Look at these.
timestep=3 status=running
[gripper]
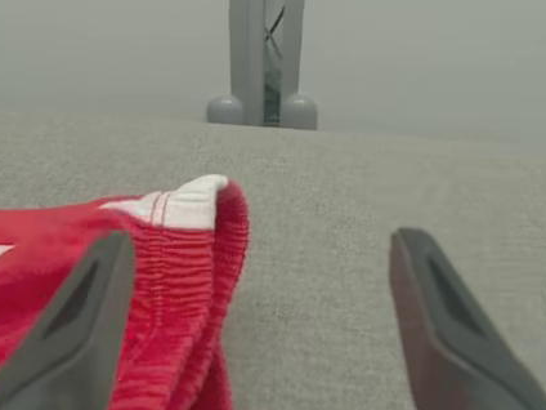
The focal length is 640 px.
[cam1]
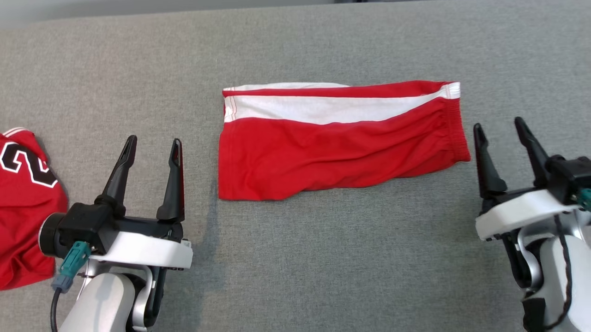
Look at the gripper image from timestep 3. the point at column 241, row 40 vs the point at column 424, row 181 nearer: point at column 424, row 181
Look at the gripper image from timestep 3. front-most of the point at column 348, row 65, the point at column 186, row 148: point at column 186, row 148
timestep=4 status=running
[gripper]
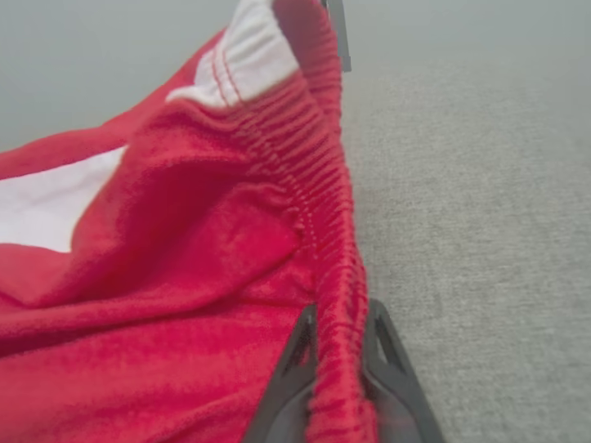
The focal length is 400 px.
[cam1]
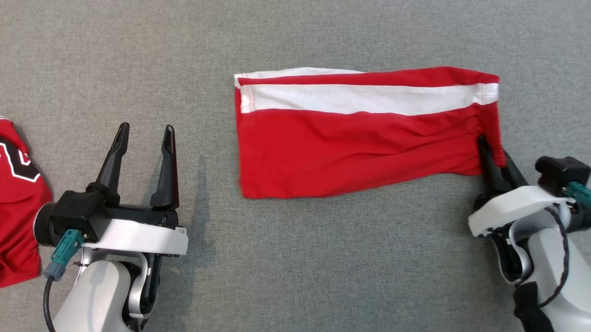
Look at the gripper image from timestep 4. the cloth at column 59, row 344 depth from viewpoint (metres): 0.11
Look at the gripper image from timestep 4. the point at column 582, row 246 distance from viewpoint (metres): 0.11
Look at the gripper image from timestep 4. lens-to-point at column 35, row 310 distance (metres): 0.12
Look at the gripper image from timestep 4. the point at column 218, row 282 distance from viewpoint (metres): 0.11
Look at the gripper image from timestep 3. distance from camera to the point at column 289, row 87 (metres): 0.66
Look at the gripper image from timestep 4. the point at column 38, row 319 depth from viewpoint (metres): 0.11
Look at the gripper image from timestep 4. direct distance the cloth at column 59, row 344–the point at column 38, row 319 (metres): 0.01
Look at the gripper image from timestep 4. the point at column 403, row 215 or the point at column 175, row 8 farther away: point at column 175, row 8
